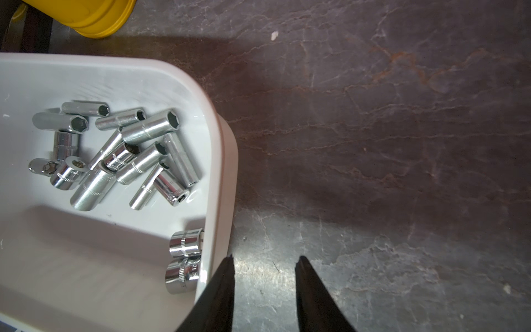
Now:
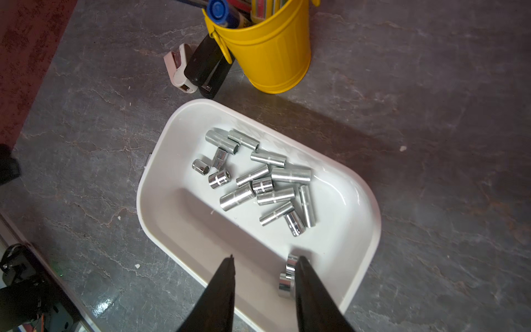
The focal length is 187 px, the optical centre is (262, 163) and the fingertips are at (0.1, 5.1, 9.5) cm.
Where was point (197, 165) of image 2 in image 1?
[37, 166]
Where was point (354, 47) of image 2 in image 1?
out of view
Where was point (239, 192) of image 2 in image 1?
[89, 179]
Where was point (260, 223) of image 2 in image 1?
[132, 208]
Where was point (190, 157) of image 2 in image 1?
[30, 160]
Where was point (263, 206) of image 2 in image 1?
[131, 183]
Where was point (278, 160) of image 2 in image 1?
[128, 115]
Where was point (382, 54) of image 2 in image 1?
out of view
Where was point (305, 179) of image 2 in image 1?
[163, 124]
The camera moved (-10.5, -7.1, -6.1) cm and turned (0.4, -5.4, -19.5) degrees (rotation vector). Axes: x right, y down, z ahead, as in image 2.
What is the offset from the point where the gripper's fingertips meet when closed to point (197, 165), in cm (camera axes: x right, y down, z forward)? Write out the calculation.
In image 1: (37, 166)
Lens distortion: small
With the camera's turn undone = (37, 166) rotated by (-0.4, 5.4, 19.5) degrees = (86, 102)
Disparity in x = 86 - 197 = -111 px
Pixels from centre = 86 - 262 = -176 px
Depth = (focal length * move right - pixels from centre * move ahead) / disparity = (187 * (-10.5) - (-176) * (-6.1)) / (-111) = (-1963.5 - 1073.6) / (-111) = -3037.1 / (-111) = 27.4 cm
Right of the camera = (x - centre x) * depth / focal length = (197 - 262) * 27.4 / 187 = -9.5 cm
Down from the camera = (y - centre y) * depth / focal length = (165 - 163) * 27.4 / 187 = 0.3 cm
From the fingertips = (right, down, depth) - fingertips = (-9.5, 0.3, 27.4) - (0.1, 5.1, 9.5) = (-9.6, -4.8, 17.9) cm
Would the fingertips close on that exact spot? no
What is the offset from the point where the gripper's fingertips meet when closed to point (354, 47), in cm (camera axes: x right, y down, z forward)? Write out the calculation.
In image 1: out of view, so can't triangulate
Estimated depth ≈ 23.9 cm
Right of the camera ≈ 11.8 cm
Down from the camera ≈ -13.9 cm
From the fingertips = (right, down, depth) - fingertips = (11.8, -13.9, 23.9) - (0.1, 5.1, 9.5) = (11.7, -19.0, 14.4) cm
Would the fingertips close on that exact spot? no
